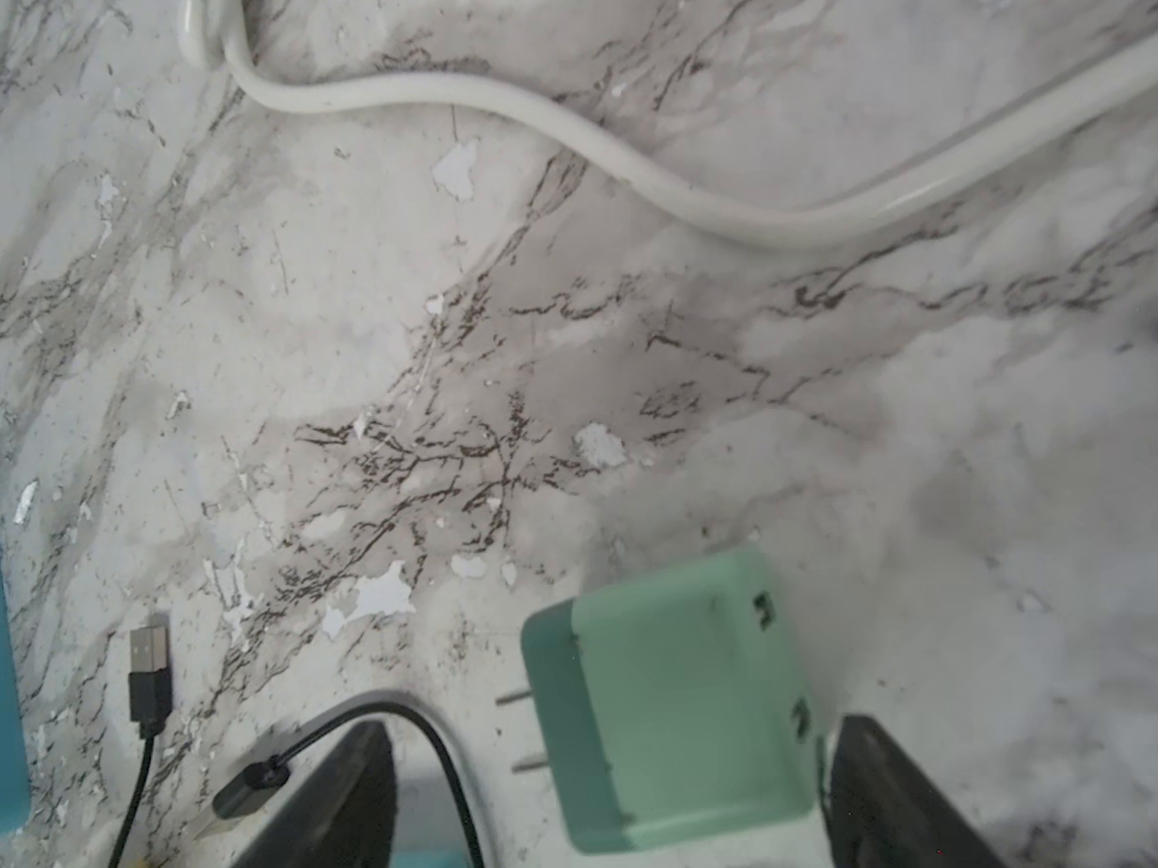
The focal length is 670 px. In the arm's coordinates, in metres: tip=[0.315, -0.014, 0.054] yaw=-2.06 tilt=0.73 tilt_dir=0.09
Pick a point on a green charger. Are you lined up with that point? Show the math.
Green charger: at (669, 699)
Going straight down, the gripper lands at: (642, 725)
Gap right in the image ≈ 0.004 m
Gap up in the image ≈ 0.005 m
Image right, in the arm's axes = (cos(yaw), sin(yaw)) = (cos(-2.06), sin(-2.06)) = (-0.470, -0.883)
Image up, in the arm's axes = (-sin(yaw), cos(yaw)) = (0.883, -0.470)
Move = gap right × image right + gap up × image up = 0.004 × (-0.470, -0.883) + 0.005 × (0.883, -0.470) = (0.003, -0.006) m
New position = tip + move = (0.315, -0.014) + (0.003, -0.006) = (0.318, -0.020) m
Length of the move = √(0.003² + (-0.006)²) = 0.007 m
Lined up (within 0.02 m)? 0.007 < 0.02, so yes
